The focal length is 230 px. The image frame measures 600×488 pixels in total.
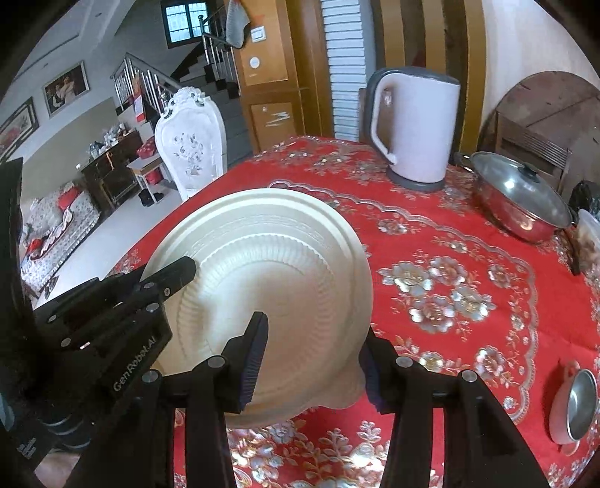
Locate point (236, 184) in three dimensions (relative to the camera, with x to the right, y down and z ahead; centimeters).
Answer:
(-16.6, -17.5, 51.2)

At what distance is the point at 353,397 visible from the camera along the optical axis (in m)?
0.097

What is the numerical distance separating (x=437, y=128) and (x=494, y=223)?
212 millimetres

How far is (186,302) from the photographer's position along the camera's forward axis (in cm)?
15.2

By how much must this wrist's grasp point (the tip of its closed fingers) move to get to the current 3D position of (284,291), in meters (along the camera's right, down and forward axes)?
(-0.017, -0.014, 0.031)

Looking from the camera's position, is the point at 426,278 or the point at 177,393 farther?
the point at 426,278

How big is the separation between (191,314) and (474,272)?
0.355 metres

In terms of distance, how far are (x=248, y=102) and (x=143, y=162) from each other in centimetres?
166.9

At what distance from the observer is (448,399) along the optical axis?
6.0 centimetres

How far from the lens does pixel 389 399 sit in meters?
0.065

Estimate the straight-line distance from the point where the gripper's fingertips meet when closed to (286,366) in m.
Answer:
0.032

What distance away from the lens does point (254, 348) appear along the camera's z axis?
90 millimetres

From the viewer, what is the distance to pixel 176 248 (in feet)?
0.485

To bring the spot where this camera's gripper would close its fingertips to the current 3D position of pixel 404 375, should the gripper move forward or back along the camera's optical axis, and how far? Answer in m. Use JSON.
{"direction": "back", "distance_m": 0.061}

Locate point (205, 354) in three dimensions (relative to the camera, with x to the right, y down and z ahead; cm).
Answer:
(-7.1, 6.8, 14.2)

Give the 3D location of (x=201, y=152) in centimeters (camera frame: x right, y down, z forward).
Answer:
(-43.2, -43.6, 81.1)

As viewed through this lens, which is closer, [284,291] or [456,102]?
[284,291]

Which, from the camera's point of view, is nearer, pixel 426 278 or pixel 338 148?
pixel 426 278

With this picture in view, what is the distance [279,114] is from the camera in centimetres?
102.5

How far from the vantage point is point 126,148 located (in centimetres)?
213.7

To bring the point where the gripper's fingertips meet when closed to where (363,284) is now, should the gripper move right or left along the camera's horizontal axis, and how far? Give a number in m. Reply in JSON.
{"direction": "right", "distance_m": 0.028}

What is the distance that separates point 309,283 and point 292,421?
0.489ft

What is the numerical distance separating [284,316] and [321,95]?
3.671 feet

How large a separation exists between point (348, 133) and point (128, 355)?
119.9 cm

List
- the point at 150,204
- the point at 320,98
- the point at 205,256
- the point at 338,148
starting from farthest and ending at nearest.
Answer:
the point at 150,204 > the point at 320,98 > the point at 338,148 > the point at 205,256

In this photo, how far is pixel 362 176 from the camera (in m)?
0.470

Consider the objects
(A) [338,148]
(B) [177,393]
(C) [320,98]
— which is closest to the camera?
(B) [177,393]
